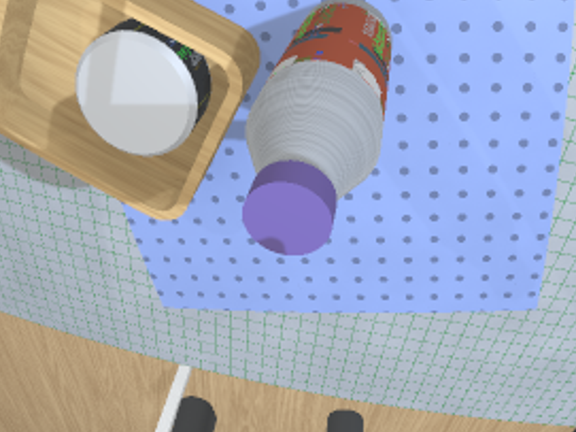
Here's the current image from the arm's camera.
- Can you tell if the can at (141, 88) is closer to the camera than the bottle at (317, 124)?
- No.
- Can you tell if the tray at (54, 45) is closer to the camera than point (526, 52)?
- No.
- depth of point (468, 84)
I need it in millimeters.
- Approximately 314 mm.
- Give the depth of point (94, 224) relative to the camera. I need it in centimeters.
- Approximately 44.9 cm.
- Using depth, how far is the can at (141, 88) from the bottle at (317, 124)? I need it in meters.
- Approximately 0.165 m.
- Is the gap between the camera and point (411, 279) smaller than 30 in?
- Yes.
